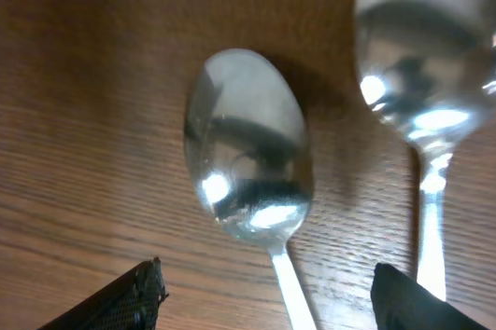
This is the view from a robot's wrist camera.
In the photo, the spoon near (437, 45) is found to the right of the gripper.
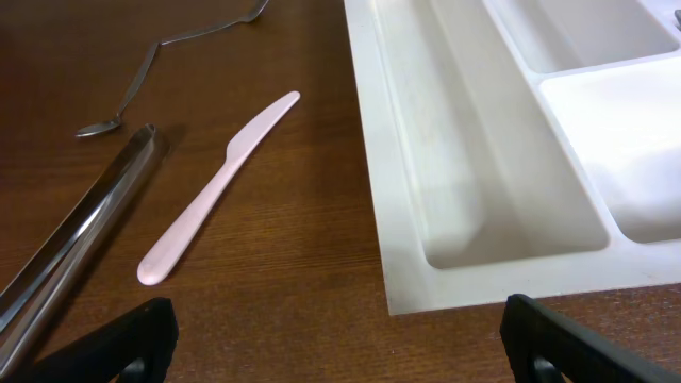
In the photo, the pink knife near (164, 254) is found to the left of the gripper.
